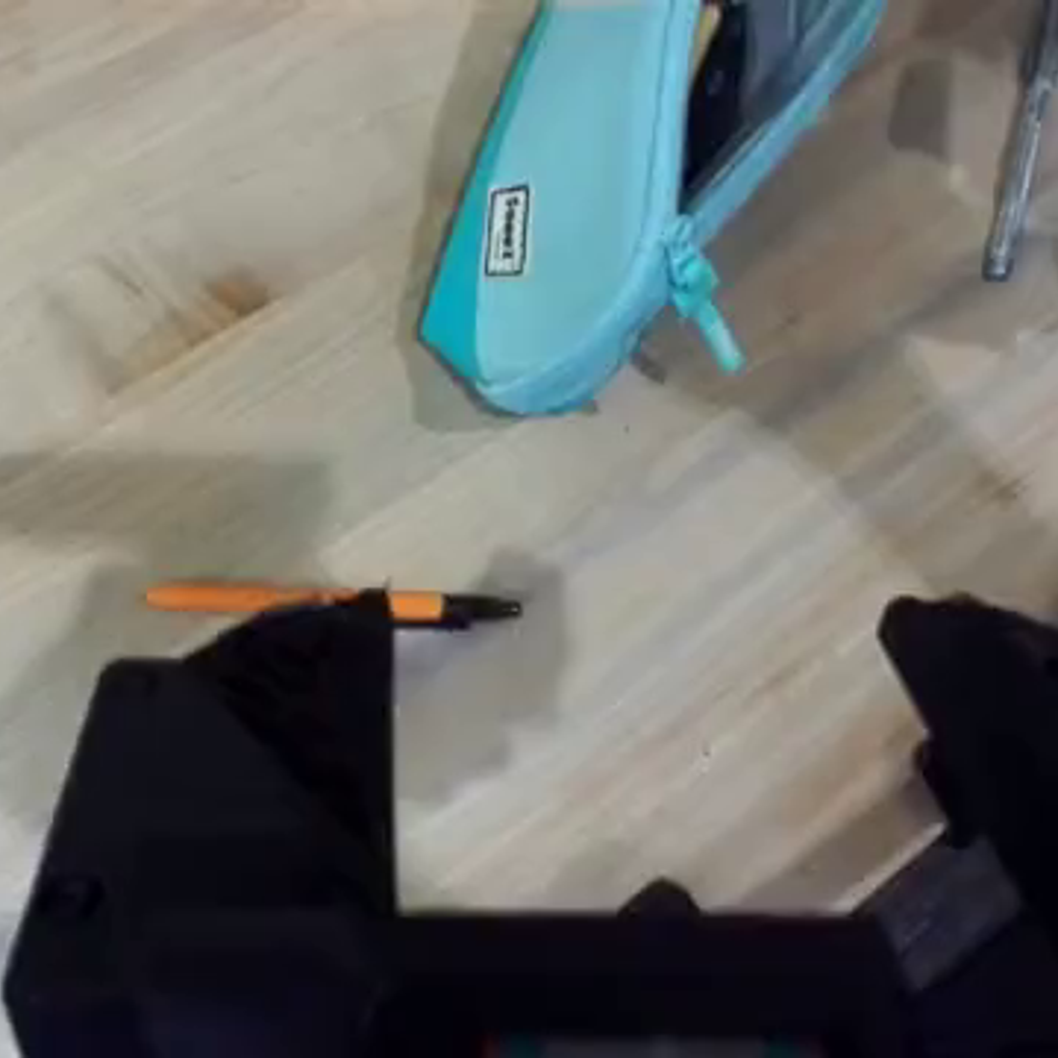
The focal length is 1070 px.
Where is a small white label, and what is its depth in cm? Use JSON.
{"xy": [506, 248], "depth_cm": 39.3}
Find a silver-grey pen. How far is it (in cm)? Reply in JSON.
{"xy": [1015, 166], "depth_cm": 50.6}
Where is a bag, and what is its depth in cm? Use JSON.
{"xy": [586, 224], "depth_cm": 37.0}
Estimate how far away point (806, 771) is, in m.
0.476
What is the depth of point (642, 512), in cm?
45.6
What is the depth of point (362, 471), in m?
0.423
